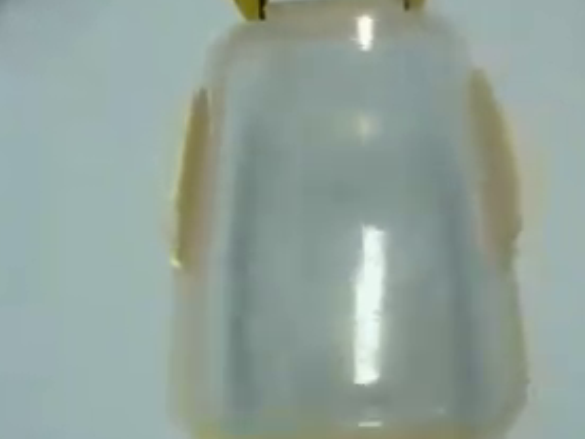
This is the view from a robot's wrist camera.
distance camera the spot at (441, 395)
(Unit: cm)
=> Approx. 17.9 cm.
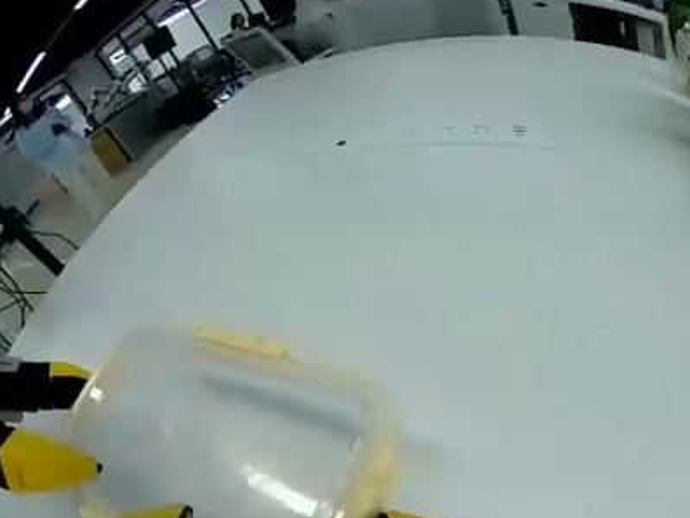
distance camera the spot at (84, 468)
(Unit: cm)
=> Approx. 11.4 cm.
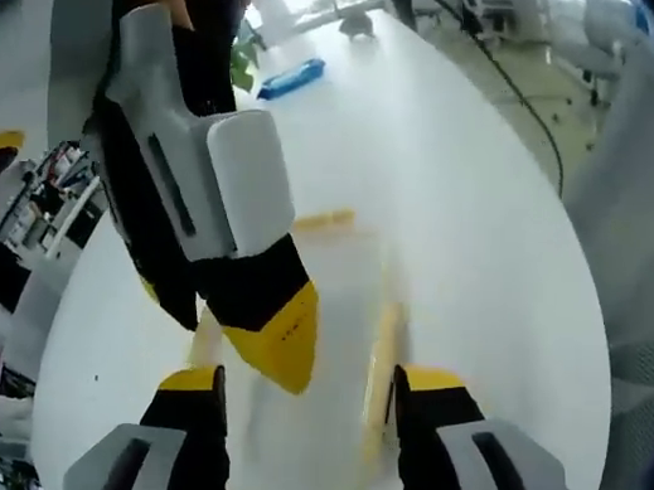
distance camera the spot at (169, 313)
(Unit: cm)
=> Approx. 12.5 cm.
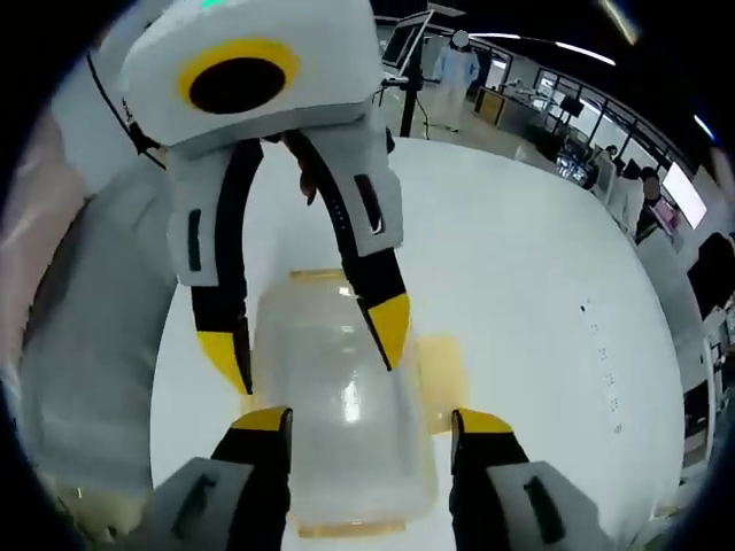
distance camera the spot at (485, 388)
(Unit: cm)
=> Approx. 20.9 cm.
